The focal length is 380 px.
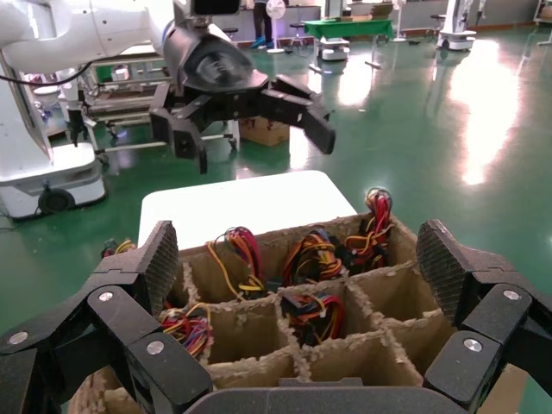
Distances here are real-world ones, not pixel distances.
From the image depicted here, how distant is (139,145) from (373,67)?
376.2 centimetres

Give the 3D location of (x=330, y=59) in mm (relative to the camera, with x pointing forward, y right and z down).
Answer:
(6053, 876, -2357)

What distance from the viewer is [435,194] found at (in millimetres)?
2624

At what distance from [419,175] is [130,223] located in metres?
2.103

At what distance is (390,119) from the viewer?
12.522 feet

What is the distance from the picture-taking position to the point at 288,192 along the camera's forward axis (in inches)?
43.53

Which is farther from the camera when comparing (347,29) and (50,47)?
(347,29)

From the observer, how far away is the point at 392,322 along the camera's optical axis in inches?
15.34

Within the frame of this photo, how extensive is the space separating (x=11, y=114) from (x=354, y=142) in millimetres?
2536

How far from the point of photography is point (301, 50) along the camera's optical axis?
671.7 cm

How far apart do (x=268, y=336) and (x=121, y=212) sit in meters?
2.321

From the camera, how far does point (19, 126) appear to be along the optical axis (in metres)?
2.172

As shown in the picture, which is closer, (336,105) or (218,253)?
(218,253)

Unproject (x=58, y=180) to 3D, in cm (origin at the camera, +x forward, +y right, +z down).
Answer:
(238.0, -139.6, -16.8)

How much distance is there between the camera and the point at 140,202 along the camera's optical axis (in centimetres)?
262.3

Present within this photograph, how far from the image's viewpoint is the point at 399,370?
0.352 metres

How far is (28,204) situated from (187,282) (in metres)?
2.449

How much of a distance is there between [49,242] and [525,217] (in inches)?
116.40

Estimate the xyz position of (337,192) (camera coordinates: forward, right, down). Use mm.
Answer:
(1096, 179, -41)

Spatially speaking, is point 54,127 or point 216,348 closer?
point 216,348

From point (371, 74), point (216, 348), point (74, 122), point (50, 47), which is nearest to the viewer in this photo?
point (216, 348)

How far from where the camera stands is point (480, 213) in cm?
242.7

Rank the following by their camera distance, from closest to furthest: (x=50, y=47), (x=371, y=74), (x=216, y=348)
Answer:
(x=216, y=348)
(x=50, y=47)
(x=371, y=74)
